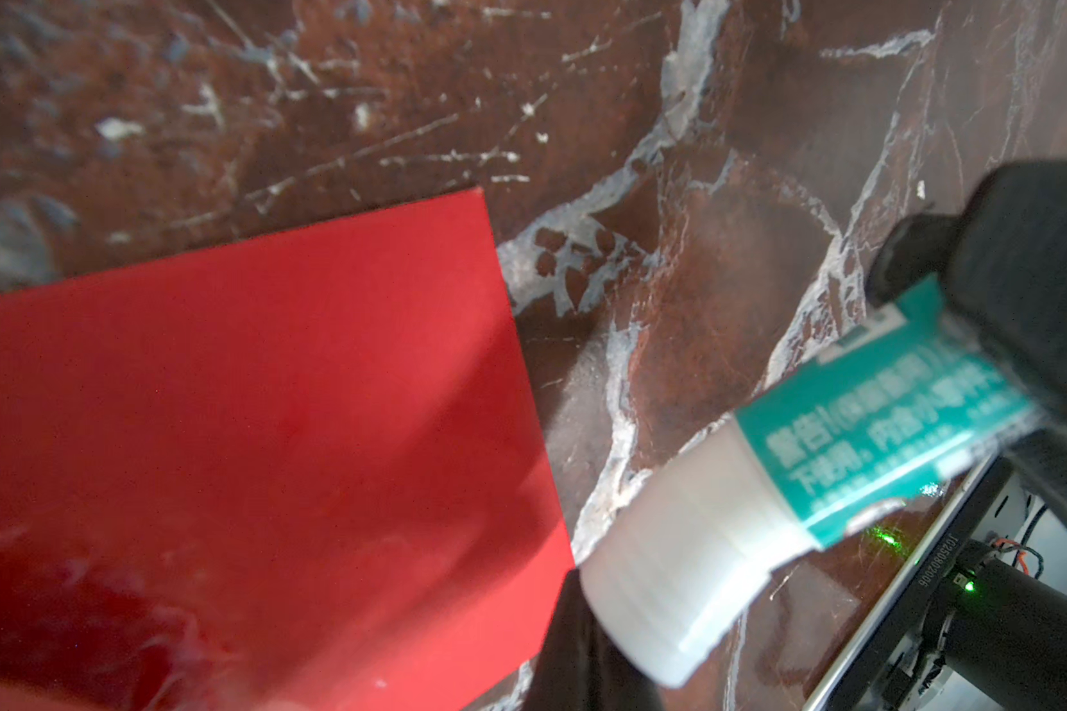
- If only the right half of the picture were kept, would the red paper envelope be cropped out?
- Yes
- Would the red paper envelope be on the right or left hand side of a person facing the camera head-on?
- Right
